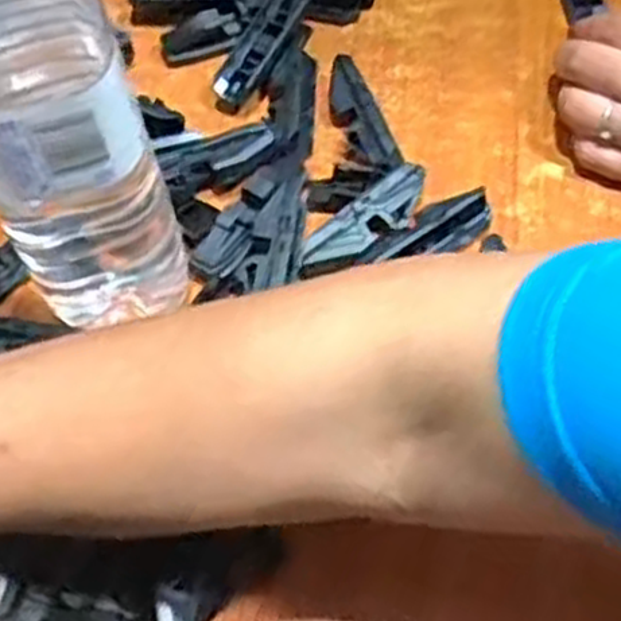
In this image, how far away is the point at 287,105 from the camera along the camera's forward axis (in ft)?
1.60

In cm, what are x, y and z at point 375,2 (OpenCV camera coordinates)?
(3.6, -17.3, 54.3)

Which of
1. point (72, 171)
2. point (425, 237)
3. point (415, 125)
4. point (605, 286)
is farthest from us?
point (415, 125)

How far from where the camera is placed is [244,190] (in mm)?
461

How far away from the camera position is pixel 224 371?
0.967 feet

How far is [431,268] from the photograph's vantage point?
295 mm

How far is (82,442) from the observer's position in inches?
11.95

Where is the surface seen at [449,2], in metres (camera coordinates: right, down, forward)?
(0.077, -0.171, 0.537)

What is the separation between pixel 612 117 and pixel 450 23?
0.13 m

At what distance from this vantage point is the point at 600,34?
0.46m

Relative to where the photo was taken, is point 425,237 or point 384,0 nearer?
point 425,237

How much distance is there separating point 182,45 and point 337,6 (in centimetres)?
8.7

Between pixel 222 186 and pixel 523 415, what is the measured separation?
0.833 ft

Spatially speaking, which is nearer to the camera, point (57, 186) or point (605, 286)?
point (605, 286)

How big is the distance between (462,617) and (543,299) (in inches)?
6.54

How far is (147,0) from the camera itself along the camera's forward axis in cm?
53.9

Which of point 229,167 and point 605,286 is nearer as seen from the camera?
point 605,286

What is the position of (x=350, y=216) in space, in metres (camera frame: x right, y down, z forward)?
(0.018, -0.043, 0.447)

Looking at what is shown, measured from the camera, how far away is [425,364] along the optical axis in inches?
11.01

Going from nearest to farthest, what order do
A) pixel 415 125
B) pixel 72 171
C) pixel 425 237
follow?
pixel 72 171
pixel 425 237
pixel 415 125

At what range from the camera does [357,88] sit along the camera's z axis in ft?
1.59

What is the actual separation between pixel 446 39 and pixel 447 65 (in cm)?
2.0
